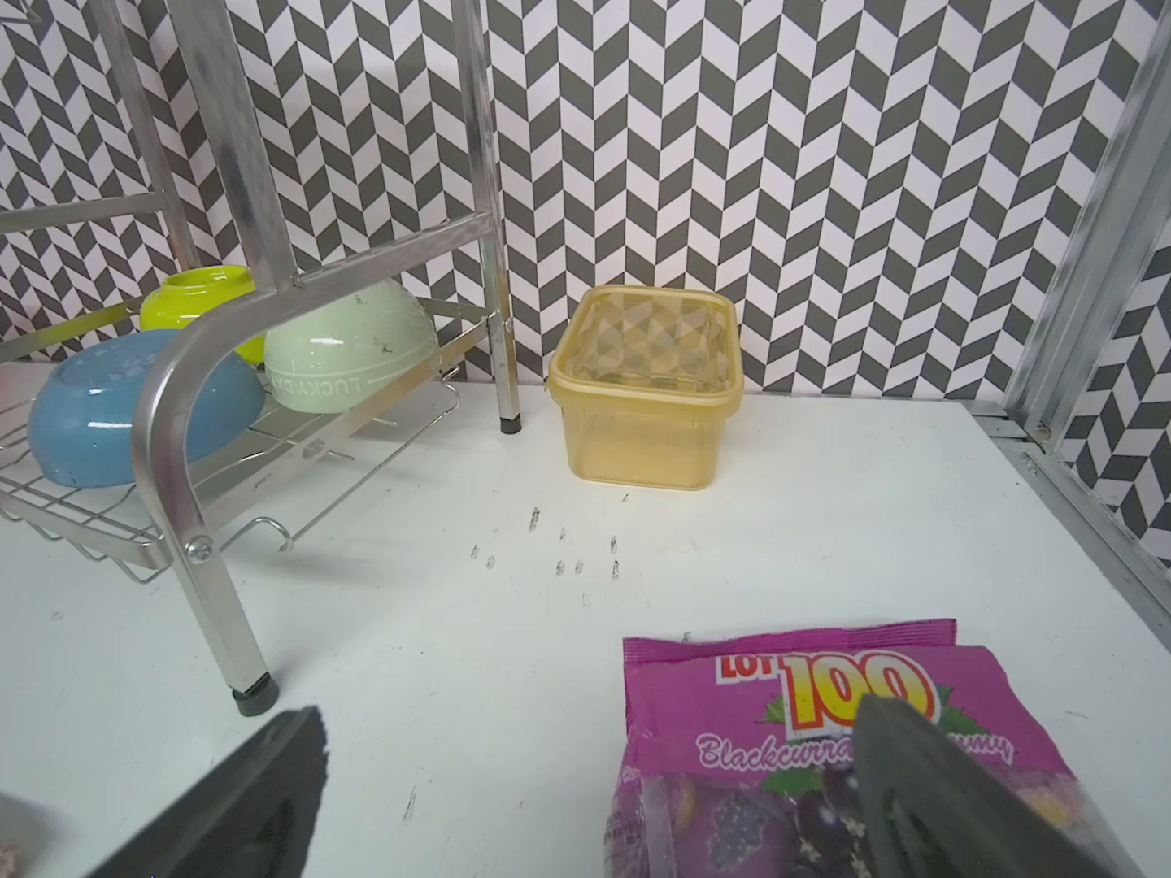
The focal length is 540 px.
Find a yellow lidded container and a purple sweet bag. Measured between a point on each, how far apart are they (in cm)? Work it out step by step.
Yellow lidded container: at (646, 401), depth ~ 30.3 cm
Purple sweet bag: at (785, 746), depth ~ 16.7 cm
Gap in the image plane ~ 10.2 cm
Depth gap = 30.3 - 16.7 = 13.6 cm
Total distance = sqrt(gap in the image plane**2 + depth gap**2) = sqrt(10.2**2 + 13.6**2) = 17.0 cm
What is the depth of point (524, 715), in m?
0.234
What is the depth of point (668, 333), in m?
0.429
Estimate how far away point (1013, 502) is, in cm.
33.3
